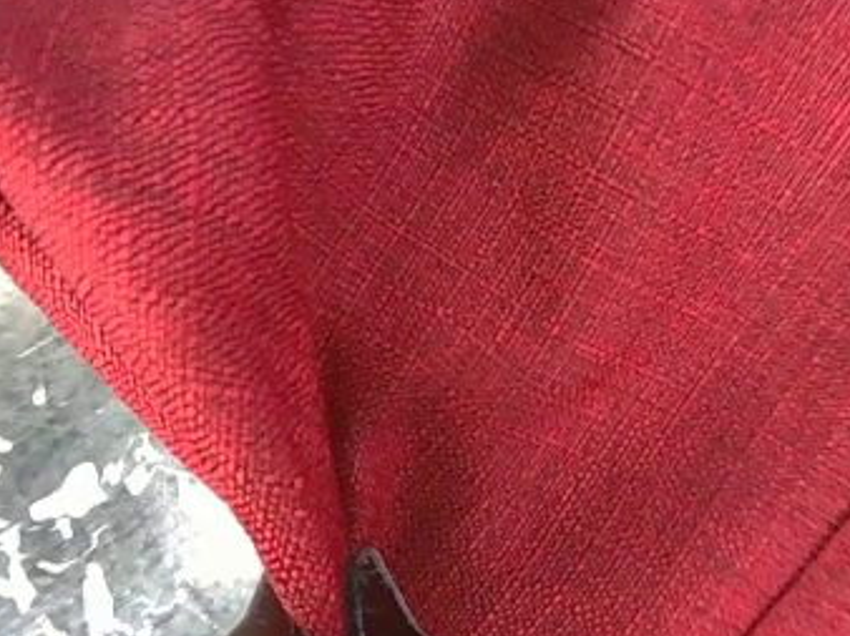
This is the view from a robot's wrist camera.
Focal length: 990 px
(1) Is the red fabric at [599, 219] on the gripper's line, within 30 millimeters? Reply YES or NO.
Solution: NO
(2) Looking at this photo, what's the depth of the red fabric at [599, 219]? I need it in mm. Use a full sentence.
Solution: The red fabric at [599, 219] lies at roughly 133 millimeters from the camera.
